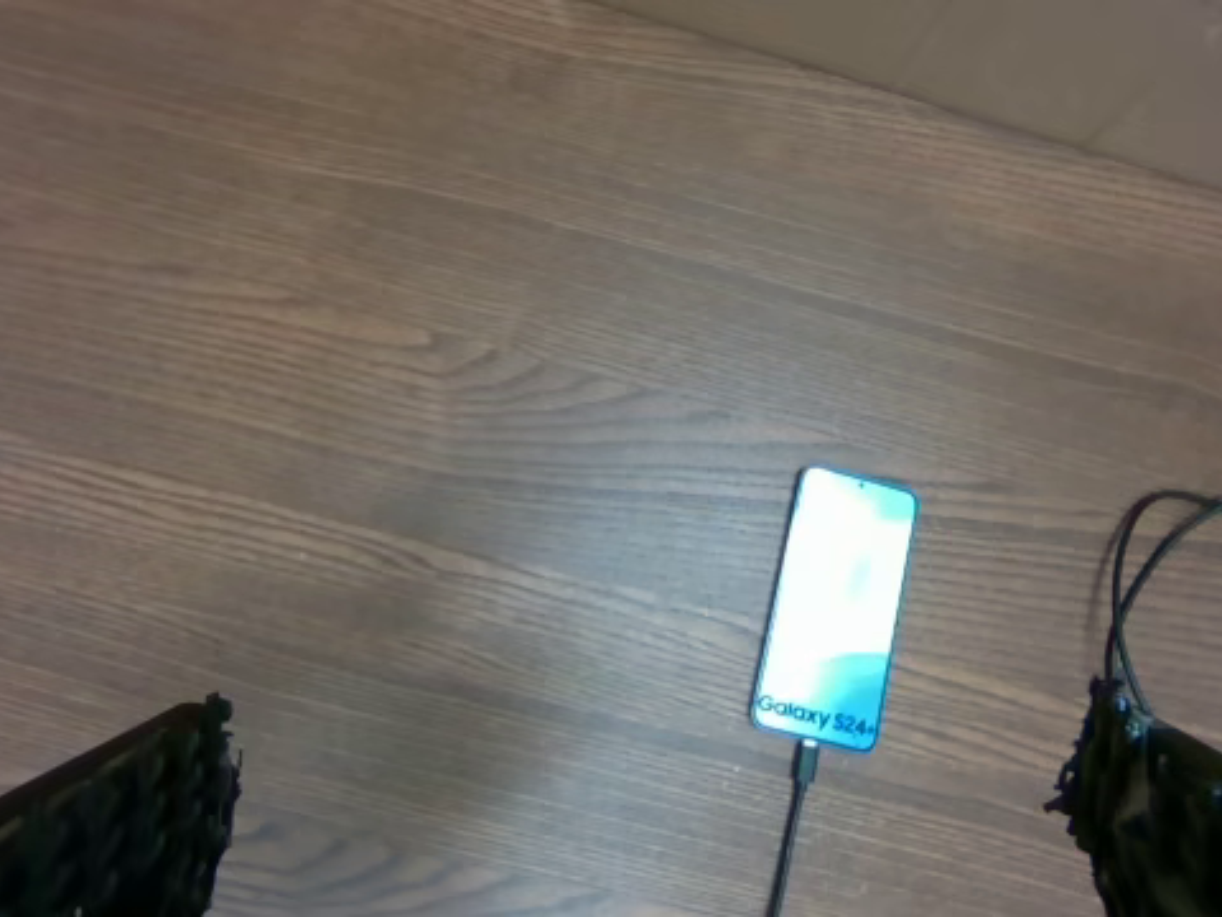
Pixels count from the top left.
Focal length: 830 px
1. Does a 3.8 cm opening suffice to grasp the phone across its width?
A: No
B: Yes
A
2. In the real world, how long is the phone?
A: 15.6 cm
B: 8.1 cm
A
